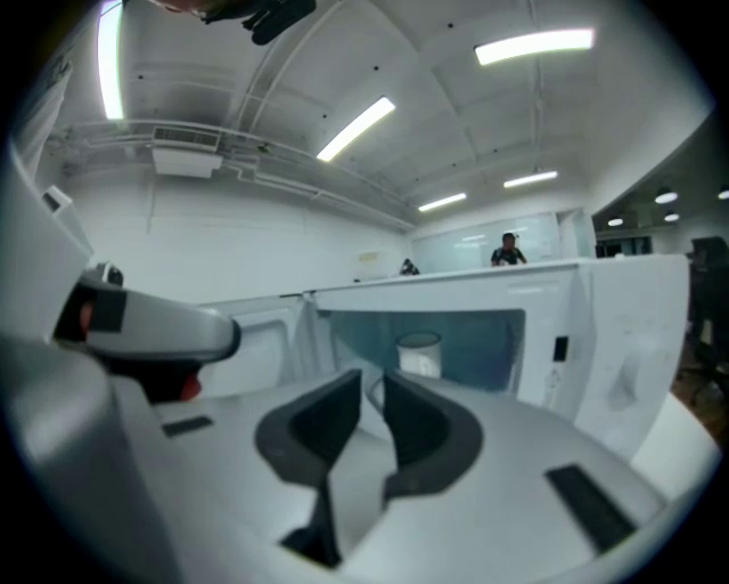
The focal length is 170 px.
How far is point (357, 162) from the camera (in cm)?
313.5
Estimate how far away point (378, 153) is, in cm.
290.9
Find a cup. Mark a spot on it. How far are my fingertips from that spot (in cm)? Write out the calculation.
Where the fingertips would meet: at (357, 369), depth ~ 10.7 cm
Cup: at (420, 355), depth ~ 21.2 cm
Forward = object depth - fingertip depth = 21.2 - 10.7 = 10.5 cm
Right of the fingertips ~ 7.7 cm
Down from the fingertips ~ 3.5 cm
Straight-line distance = sqrt(forward**2 + right**2 + down**2) = sqrt(10.5**2 + 7.7**2 + 3.5**2) = 13.5 cm
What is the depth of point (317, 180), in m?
2.995
